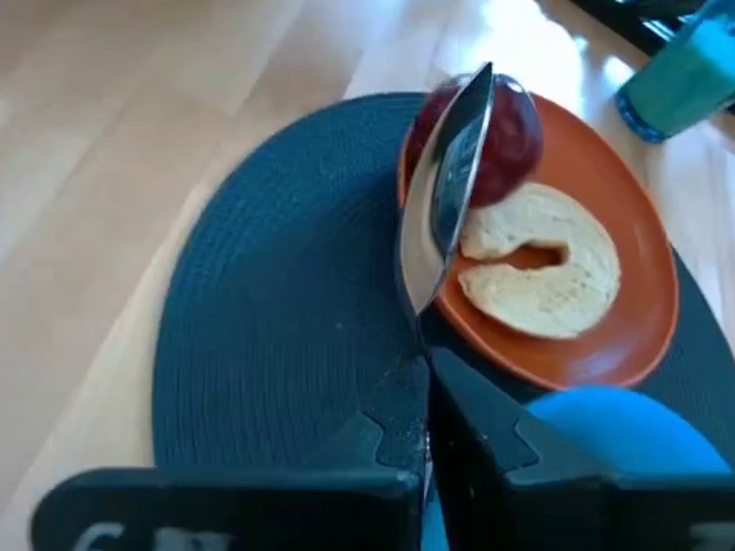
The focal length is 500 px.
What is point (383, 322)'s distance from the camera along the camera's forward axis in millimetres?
252

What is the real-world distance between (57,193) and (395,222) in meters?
0.163

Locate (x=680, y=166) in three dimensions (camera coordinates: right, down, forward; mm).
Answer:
(277, -97, 431)

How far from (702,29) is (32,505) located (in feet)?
1.604

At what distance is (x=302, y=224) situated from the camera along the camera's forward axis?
0.256 m

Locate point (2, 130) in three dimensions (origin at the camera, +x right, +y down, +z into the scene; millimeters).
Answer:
(-159, -63, 217)

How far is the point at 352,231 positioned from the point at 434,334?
0.069m

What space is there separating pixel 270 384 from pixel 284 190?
0.331 feet

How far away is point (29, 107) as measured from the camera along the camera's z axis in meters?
0.225

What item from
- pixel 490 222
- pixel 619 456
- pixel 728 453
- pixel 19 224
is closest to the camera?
pixel 19 224

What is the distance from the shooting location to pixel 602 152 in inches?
13.16

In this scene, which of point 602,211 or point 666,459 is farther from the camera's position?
point 602,211

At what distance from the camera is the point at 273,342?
0.226m

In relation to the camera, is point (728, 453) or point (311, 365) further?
point (728, 453)

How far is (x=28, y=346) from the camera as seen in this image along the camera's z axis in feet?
0.625

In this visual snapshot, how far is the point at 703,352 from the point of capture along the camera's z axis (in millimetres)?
346

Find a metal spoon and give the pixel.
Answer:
[452,169]

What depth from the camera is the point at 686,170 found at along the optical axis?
432mm
